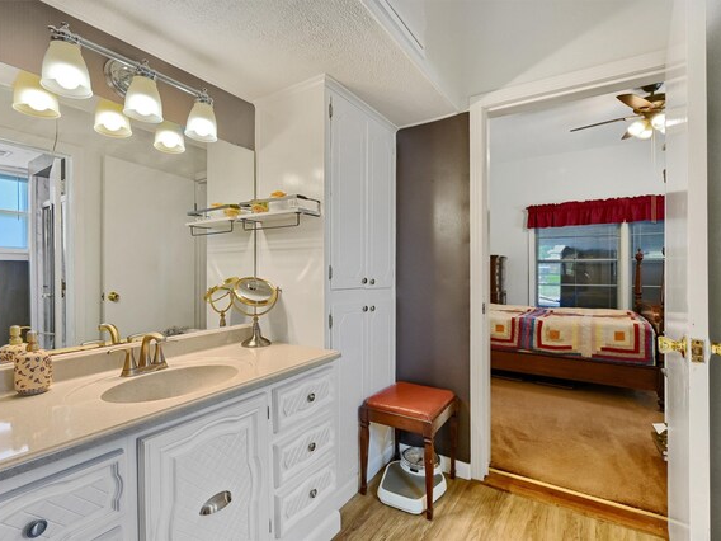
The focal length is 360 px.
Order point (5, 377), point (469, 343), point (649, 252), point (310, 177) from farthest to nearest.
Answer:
1. point (649, 252)
2. point (469, 343)
3. point (310, 177)
4. point (5, 377)

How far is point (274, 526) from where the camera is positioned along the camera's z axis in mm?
1318

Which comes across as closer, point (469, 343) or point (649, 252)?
point (469, 343)

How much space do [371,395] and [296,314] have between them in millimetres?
682

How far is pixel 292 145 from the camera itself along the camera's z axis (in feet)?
5.98

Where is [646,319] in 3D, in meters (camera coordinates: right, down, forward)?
(2.85, 0.49, 3.72)

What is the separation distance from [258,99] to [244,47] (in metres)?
0.46

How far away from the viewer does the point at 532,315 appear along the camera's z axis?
3985 mm

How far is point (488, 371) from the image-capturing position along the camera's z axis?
84.4 inches

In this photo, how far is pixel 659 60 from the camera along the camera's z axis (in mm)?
1702

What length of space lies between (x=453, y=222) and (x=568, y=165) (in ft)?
14.0

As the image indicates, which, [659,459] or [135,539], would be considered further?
[659,459]

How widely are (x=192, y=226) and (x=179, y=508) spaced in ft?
3.89

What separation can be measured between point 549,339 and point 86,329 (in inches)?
146

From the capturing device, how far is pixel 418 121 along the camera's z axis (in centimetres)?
226

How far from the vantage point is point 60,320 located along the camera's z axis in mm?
1268

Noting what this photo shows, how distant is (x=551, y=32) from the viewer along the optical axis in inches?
76.1

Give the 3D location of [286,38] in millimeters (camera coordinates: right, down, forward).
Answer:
(-296, -916, 1425)

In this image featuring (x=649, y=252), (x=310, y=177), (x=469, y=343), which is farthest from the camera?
(x=649, y=252)

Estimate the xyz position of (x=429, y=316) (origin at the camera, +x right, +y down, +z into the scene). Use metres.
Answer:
(0.43, 0.29, 2.27)

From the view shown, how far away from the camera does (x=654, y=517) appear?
5.97 ft

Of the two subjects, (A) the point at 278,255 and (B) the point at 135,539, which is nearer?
(B) the point at 135,539

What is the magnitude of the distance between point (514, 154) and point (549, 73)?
373 cm
